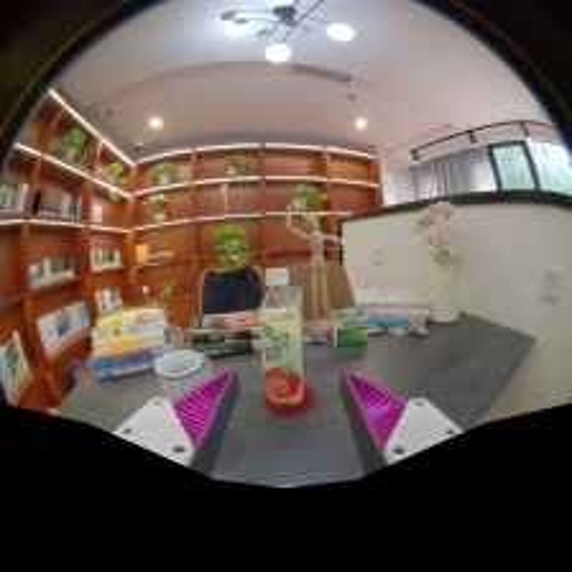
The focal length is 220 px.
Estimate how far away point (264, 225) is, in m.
2.401
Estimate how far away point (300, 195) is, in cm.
236.1
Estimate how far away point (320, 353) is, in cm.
49.4
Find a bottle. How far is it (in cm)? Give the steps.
Pixel: (282, 374)
Edge pixels: (262, 340), (300, 338)
Apparent span = sqrt((300 - 262)^2 + (340 - 338)^2) = 38 px
Real span ≈ 5.2 cm
Distance from the camera = focal length * real span / apparent span = 220 * 5.2 / 38 = 30.1 cm
